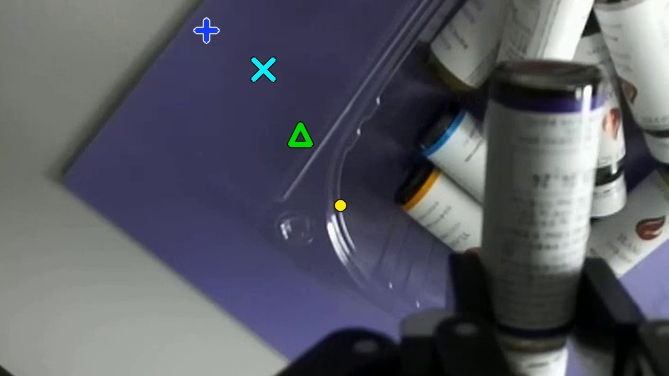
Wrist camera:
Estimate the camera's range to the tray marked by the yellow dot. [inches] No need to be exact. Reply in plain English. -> The camera is separated from the tray marked by the yellow dot by 12in.
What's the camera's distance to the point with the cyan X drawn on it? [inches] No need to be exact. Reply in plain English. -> Along the camera's viewing axis, the point with the cyan X drawn on it is 11in out.
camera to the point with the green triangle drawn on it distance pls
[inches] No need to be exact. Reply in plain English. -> The depth of the point with the green triangle drawn on it is 12in.
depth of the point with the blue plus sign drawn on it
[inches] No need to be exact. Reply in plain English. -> From the viewpoint of this photo, the point with the blue plus sign drawn on it is 11in away.
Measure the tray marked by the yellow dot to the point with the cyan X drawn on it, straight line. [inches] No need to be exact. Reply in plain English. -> In the real scene, the tray marked by the yellow dot and the point with the cyan X drawn on it are separated by 3in, point to point.
